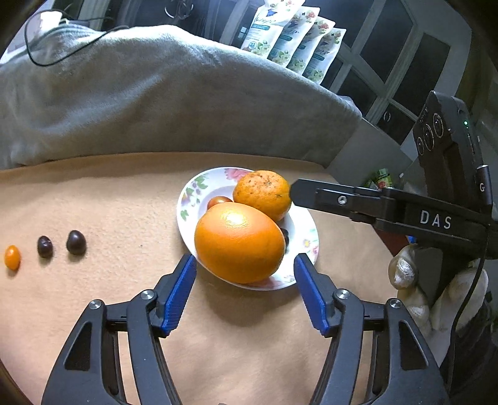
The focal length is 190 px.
Query: which way does the large orange seen at (239, 244) move in the image to get to the flowered plate seen at (211, 183), up or down?
Result: up
Query: With the gripper fingers opening to 6.4 in, is the large orange seen at (239, 244) too wide to fit between them? True or false?
Result: false
Query: For the small orange fruit seen at (263, 190) to reach the location of the flowered plate seen at (211, 183), what distances along the camera's left/right, up/down and forward/back are needed? I need it in inches.
Result: left by 2.6 in, up by 0.5 in, forward by 1.2 in
Query: depth check: moving the flowered plate seen at (211, 183) to the large orange seen at (239, 244), does it go closer to the camera or farther from it?
Result: closer
